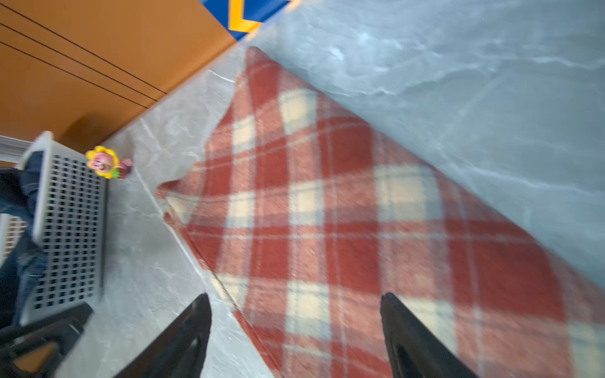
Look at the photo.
Operator: left or right: which way should the small yellow flower toy move to be centred horizontally in the shot?
Robot: Right
Operator: Which way, left or right, should the cloth at (320, 221) be dragged across the image to reach the basket at (70, 206)?
Robot: Left
Operator: camera-relative depth of the basket at (70, 206) versus the cloth at (320, 221): closer or farther?
Robot: Farther
Operator: What vertical direction in the picture is the cloth at (320, 221) from the small yellow flower toy, up or down?
Robot: Down
Operator: For grasp planning: is the width of the small yellow flower toy less than 0.03 m?
Robot: No
